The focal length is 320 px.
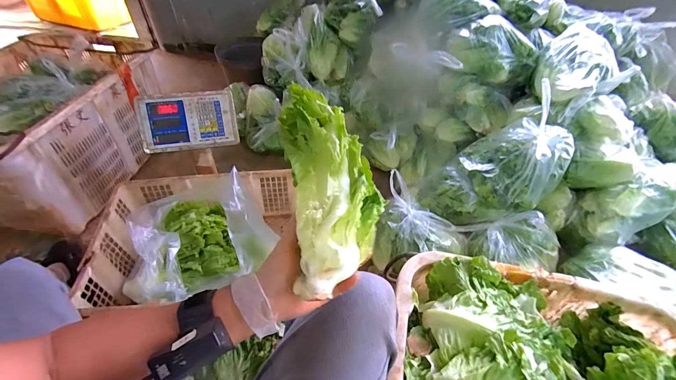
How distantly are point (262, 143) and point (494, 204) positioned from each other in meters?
0.835

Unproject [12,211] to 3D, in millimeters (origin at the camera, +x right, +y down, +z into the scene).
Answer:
(-893, 60, 864)

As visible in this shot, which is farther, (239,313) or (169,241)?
(169,241)

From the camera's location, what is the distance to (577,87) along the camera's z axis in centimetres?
92.6

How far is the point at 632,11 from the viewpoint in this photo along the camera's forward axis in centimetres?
127.9

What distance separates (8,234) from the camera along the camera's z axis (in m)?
0.934

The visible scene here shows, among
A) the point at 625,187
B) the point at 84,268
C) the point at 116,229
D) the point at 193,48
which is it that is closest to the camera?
the point at 84,268

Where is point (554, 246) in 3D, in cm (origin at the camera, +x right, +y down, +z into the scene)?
(61.2, 16.1, 89.3)

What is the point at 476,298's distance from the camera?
494 millimetres

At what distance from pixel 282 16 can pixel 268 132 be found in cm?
59.2

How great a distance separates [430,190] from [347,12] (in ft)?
2.545

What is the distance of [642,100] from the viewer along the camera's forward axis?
3.721 ft

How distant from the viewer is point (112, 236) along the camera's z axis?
2.407ft

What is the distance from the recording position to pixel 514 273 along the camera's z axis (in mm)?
544

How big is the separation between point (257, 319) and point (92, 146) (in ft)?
3.069

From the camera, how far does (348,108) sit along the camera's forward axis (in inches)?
48.81

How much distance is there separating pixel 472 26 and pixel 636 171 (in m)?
0.640

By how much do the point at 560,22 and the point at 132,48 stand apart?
1535mm

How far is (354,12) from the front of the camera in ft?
4.020

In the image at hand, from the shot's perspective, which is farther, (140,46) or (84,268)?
(140,46)

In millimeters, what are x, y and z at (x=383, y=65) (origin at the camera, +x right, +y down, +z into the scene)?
(166, -457, 1153)

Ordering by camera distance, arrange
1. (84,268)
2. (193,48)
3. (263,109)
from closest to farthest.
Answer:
(84,268), (263,109), (193,48)

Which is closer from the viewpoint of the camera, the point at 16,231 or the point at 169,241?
the point at 169,241
